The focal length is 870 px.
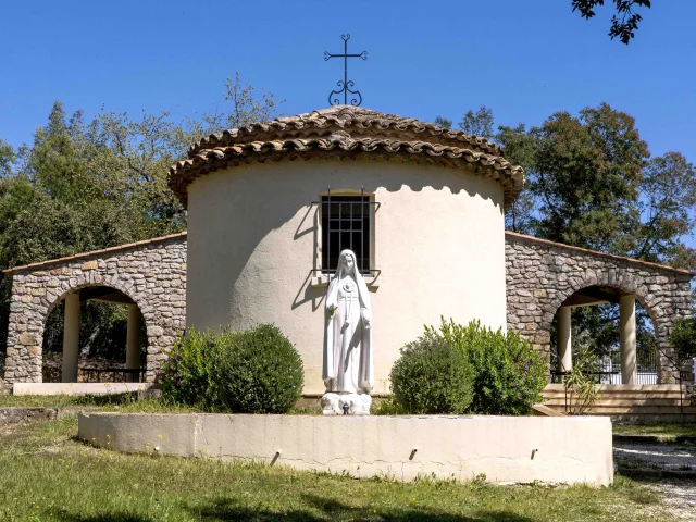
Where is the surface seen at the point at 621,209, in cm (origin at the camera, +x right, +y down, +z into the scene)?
(985, -186, 3127)

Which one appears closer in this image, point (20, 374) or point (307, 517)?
point (307, 517)

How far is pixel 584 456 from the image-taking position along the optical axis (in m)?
9.93

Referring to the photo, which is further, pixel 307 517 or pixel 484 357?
pixel 484 357

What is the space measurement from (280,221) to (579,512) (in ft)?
19.6

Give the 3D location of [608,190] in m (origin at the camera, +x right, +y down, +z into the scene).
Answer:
(9.32, -2.51, 31.06)

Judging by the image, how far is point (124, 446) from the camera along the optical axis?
1009 cm

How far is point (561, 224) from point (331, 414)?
2371cm

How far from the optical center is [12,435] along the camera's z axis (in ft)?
38.0

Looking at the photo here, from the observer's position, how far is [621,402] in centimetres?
1867

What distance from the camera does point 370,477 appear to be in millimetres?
9312

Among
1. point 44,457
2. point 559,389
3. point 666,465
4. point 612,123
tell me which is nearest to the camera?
point 44,457

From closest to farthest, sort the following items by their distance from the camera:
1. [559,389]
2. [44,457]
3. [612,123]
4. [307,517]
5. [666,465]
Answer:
[307,517]
[44,457]
[666,465]
[559,389]
[612,123]

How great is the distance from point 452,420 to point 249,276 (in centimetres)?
416

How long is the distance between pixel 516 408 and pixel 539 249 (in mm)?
10941

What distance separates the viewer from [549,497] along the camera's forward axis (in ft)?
29.4

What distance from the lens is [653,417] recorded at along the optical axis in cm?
1850

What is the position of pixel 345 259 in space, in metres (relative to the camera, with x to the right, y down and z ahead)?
(-0.03, -0.02, 10.62)

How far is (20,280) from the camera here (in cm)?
2131

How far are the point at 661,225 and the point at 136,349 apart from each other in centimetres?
1896

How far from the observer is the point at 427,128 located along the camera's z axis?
1297 cm

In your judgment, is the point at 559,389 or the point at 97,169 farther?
the point at 97,169

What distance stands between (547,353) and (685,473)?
8.83 metres
